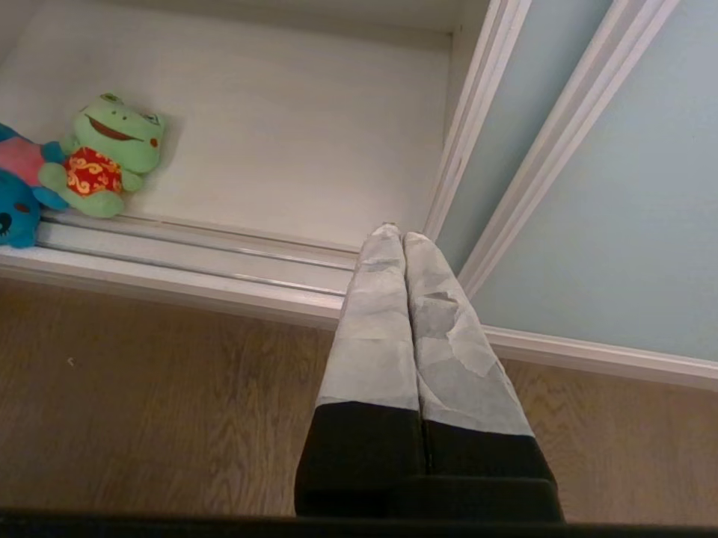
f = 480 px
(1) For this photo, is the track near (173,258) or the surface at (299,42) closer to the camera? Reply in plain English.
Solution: Of the track near (173,258) and the surface at (299,42), the shallower in depth is the track near (173,258).
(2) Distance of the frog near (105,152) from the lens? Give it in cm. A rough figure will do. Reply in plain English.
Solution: Seen from the camera, the frog near (105,152) lies at a depth of 71 cm.
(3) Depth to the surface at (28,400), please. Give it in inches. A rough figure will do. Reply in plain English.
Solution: The distance between the lens and the surface at (28,400) is 28 in.
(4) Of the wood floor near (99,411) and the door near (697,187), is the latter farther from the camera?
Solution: nope
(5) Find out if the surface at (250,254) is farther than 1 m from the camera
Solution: nope
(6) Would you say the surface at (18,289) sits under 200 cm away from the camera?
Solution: yep
